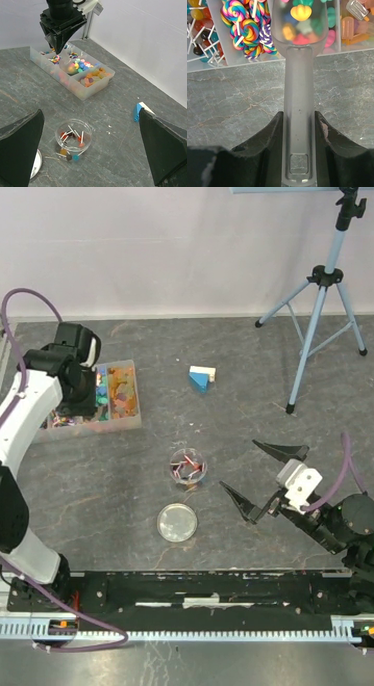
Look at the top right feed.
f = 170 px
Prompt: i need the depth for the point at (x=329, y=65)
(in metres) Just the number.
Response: 0.253

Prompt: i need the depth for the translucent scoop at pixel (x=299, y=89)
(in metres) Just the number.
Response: 0.137

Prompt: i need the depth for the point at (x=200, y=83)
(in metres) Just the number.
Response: 0.318

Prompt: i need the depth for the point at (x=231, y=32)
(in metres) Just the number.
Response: 0.228

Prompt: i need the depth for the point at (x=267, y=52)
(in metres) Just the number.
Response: 0.231

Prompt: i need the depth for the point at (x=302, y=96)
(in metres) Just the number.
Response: 0.134

